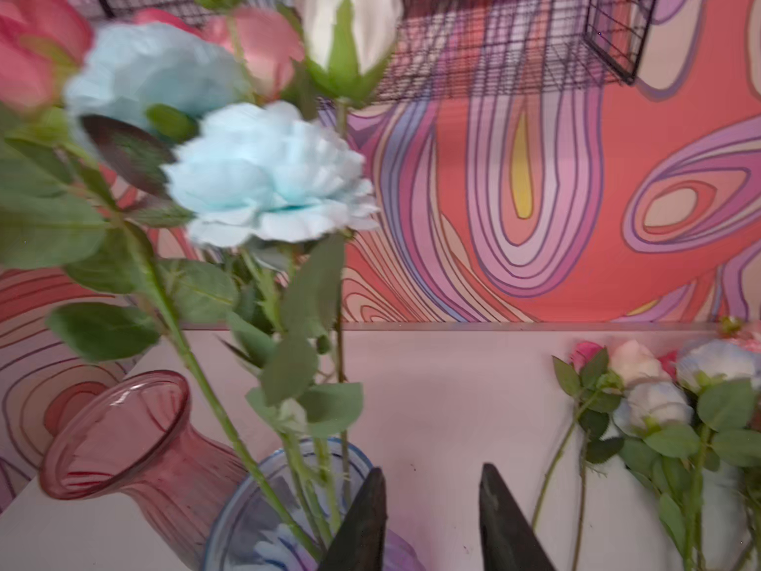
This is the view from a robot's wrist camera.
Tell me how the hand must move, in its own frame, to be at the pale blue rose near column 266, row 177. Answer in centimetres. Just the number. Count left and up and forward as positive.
5.3, 7.0, 5.8

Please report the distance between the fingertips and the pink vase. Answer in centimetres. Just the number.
33.0

